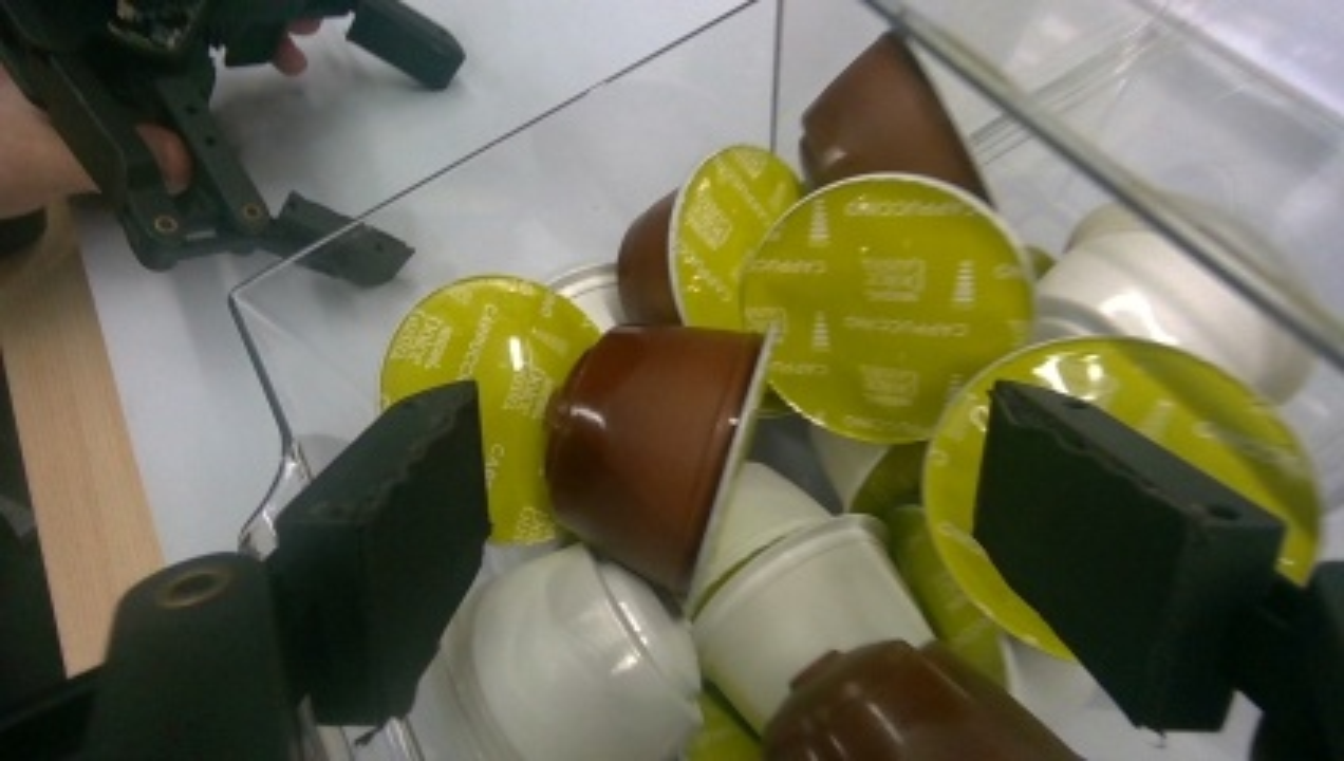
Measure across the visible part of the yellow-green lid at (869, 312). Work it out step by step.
Real span ≈ 5.2 cm
Edges: (783, 396), (982, 204)
Apparent span = √((982 - 783)² + (396 - 204)²) = 277 px
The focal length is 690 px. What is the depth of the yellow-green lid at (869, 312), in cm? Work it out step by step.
Depth = focal length · real span / apparent span = 690 · 5.2 / 277 = 13.0 cm
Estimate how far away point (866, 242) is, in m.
0.125
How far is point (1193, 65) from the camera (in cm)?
25.3
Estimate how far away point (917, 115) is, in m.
0.138
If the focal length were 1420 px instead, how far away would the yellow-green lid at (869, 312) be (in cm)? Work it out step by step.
Depth = focal length · real span / apparent span = 1420 · 5.2 / 277 = 26.7 cm
